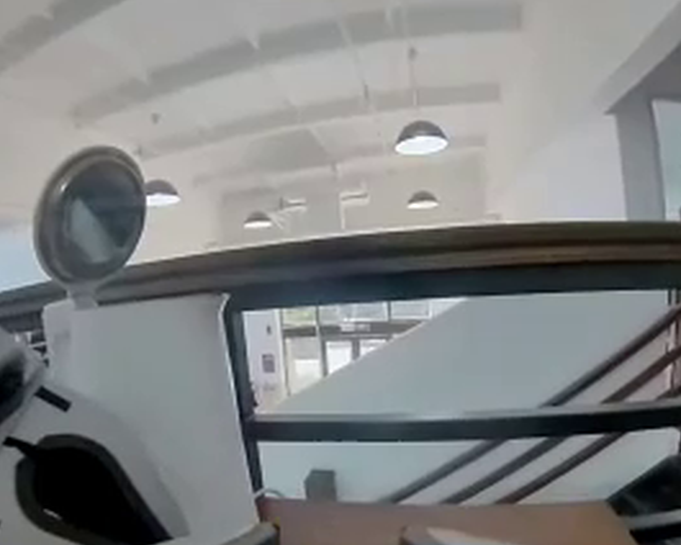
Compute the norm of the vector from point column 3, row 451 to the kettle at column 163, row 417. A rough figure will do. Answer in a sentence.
Point column 3, row 451 and the kettle at column 163, row 417 are 6 inches apart.

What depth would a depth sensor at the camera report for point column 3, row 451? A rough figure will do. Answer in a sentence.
The distance from the camera to point column 3, row 451 is 5 inches.

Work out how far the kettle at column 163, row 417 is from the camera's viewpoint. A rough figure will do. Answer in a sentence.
The kettle at column 163, row 417 sits 10 inches from the camera.

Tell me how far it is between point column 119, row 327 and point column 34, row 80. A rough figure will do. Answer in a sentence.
The 3D distance between point column 119, row 327 and point column 34, row 80 comes to 209 inches.

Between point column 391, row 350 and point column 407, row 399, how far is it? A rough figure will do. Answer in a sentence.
The real-world distance between point column 407, row 399 and point column 391, row 350 is approximately 11 inches.

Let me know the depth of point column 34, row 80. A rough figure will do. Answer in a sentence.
The camera is separated from point column 34, row 80 by 144 inches.

